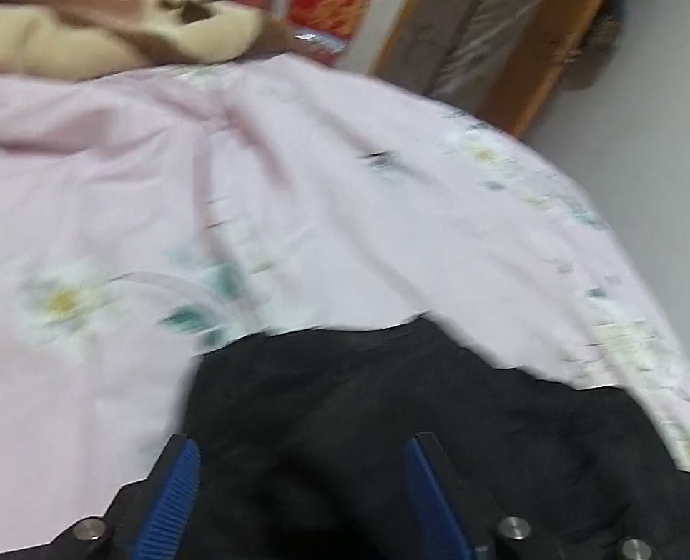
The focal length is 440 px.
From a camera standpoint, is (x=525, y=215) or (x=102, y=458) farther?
(x=525, y=215)

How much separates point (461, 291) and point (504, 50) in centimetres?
281.7

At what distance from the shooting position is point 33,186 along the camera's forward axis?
34.7cm

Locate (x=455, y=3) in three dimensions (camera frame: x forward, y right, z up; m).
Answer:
(2.373, 0.741, 1.788)

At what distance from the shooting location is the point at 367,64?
2.424 metres

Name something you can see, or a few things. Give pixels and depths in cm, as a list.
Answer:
- pink floral quilt (25,399): 21.6 cm

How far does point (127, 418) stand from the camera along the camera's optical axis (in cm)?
23.2

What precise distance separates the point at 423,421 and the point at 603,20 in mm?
2250

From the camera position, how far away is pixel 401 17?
2254 millimetres

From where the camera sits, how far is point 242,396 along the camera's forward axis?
227mm

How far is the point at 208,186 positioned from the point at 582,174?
2030 millimetres

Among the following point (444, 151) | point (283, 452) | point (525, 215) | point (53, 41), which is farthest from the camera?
point (444, 151)

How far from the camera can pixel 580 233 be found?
78.5 cm

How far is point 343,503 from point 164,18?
0.816m

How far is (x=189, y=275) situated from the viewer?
12.89 inches

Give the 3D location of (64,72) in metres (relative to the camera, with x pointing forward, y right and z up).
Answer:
(0.477, -0.380, 0.306)

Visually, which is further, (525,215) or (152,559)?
(525,215)

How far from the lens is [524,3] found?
2.346 metres
